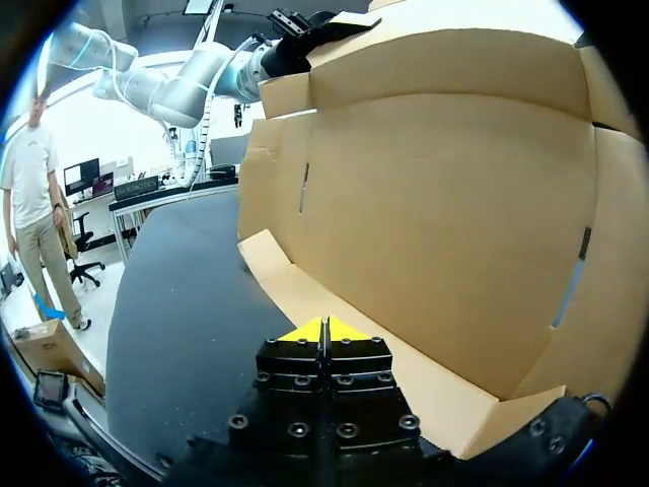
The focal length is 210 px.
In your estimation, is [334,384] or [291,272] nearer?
[334,384]

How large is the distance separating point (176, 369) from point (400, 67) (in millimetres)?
219

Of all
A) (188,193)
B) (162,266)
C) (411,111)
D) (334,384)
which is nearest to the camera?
(334,384)

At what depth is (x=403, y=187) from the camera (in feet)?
0.375

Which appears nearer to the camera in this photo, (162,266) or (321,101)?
(321,101)

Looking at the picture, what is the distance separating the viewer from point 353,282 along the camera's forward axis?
0.483 ft

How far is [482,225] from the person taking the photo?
0.267ft

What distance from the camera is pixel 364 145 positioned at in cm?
13.1

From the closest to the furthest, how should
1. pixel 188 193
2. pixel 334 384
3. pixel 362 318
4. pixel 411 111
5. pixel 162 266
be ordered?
pixel 334 384 → pixel 411 111 → pixel 362 318 → pixel 162 266 → pixel 188 193

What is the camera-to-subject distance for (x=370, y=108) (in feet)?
0.400

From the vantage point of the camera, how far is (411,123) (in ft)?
0.340

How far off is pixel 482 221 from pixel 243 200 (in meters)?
0.224

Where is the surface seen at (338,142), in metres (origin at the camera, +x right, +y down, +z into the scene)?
(0.008, -0.076, 0.147)

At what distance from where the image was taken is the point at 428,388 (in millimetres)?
83

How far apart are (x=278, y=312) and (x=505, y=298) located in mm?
140

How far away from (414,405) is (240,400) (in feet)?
0.277

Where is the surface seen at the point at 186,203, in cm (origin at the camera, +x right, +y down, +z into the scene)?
(-37.5, -10.8, 47.2)

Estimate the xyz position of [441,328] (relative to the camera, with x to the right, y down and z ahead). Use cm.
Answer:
(6.4, 4.7, 10.0)

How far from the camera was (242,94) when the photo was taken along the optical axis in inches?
12.23

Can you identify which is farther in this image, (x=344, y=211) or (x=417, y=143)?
(x=344, y=211)

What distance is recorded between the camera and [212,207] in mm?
425

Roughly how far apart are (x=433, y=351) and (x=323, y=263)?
4.09 inches

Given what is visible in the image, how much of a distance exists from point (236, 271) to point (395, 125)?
180 millimetres
